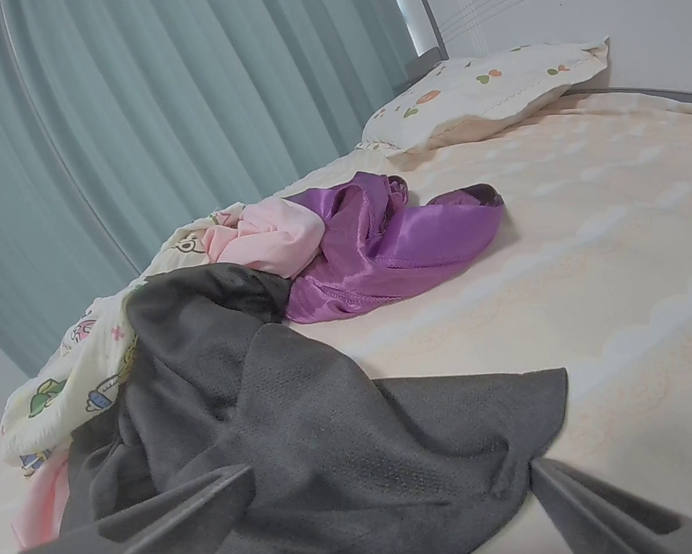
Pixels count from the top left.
the surface at column 532, row 212 camera depth (centimetres): 19.8
nearest to cam (the surface at column 603, row 94|the surface at column 296, row 441): surface at column 296, row 441
real distance the surface at column 296, row 441 to the surface at column 512, row 529 (centimetres): 7.9
camera-nearest of the surface at column 382, row 531 and the surface at column 276, row 256: surface at column 382, row 531
